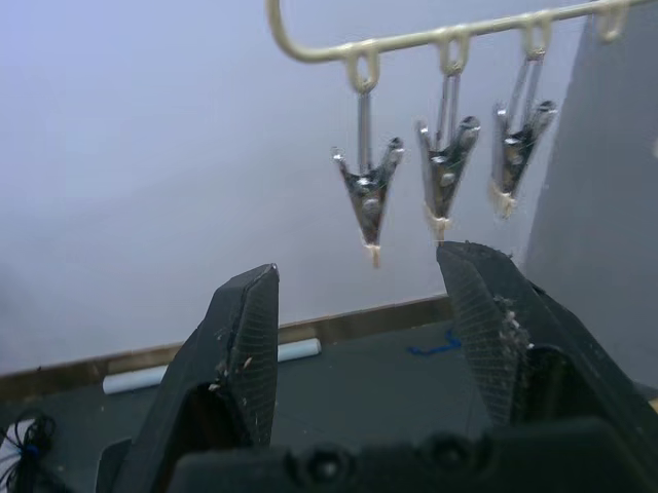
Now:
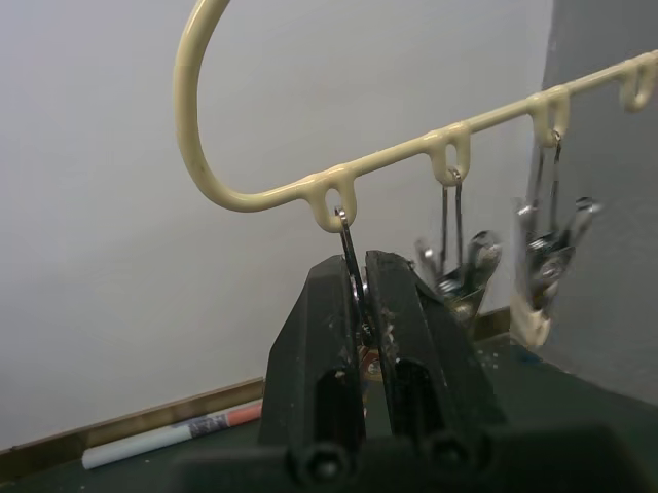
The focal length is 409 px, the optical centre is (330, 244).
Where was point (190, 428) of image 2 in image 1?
hidden
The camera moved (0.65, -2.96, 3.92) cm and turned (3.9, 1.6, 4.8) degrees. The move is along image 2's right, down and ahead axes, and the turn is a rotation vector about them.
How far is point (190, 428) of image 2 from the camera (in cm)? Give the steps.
Match in image 1: hidden, so can't triangulate
Estimated depth ≈ 95.2 cm
